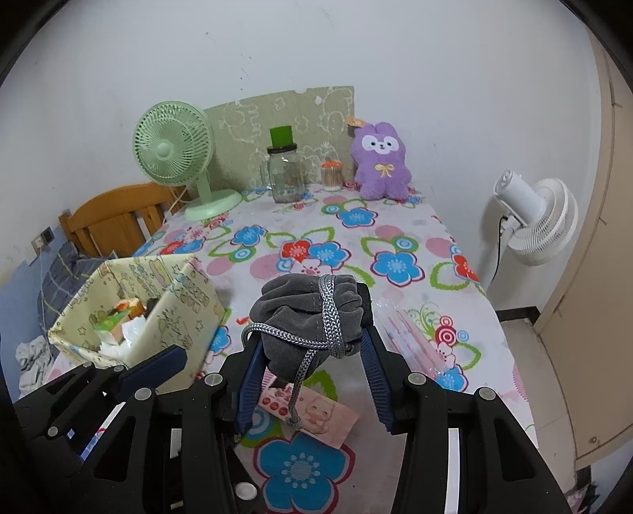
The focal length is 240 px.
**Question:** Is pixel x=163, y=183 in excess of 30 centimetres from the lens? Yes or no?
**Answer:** yes

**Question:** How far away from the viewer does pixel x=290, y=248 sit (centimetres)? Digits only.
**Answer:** 42

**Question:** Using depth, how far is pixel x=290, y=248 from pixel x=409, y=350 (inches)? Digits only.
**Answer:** 10

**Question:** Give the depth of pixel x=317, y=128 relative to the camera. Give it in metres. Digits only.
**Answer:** 0.59

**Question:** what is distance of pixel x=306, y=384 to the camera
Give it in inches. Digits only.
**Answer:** 9

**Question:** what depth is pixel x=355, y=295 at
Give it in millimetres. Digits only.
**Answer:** 110

